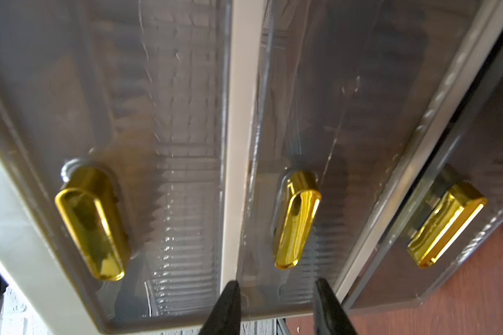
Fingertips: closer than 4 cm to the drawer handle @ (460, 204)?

no

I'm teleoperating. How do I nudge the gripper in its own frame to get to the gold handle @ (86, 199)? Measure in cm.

left 6.1 cm; up 4.2 cm; back 0.0 cm

